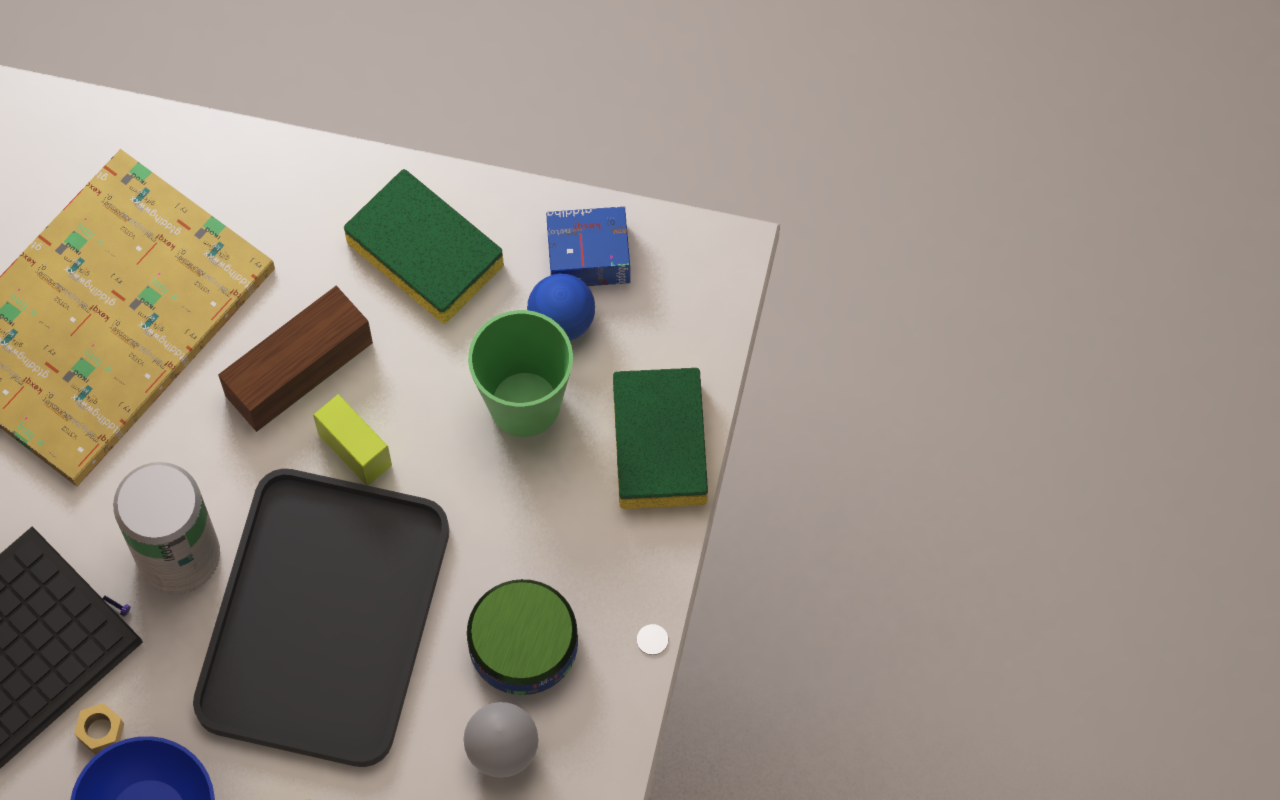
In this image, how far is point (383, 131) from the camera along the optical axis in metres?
3.282

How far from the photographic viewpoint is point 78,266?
2518mm

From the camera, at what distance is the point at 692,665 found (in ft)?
10.027

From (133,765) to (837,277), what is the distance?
1.114m

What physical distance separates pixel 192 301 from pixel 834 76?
1016mm

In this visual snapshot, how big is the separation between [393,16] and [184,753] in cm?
120.2

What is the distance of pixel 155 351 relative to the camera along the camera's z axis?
8.167 ft

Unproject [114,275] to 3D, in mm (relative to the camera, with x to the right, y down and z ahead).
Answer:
(-425, -101, 2515)

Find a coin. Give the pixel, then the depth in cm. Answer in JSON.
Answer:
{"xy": [652, 639], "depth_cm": 241.1}

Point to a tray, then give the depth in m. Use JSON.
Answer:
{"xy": [322, 617], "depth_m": 2.417}

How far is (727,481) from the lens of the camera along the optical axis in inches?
123.24

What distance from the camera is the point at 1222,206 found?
324.7 cm

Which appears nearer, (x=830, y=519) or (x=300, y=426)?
(x=300, y=426)

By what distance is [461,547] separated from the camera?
2.442 meters

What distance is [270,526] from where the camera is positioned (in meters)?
2.446

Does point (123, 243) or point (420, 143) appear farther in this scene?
point (420, 143)

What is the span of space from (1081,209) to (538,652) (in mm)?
1098

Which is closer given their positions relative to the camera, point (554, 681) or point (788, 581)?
point (554, 681)

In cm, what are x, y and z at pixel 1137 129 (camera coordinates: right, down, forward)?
(52.6, -28.6, 328.1)
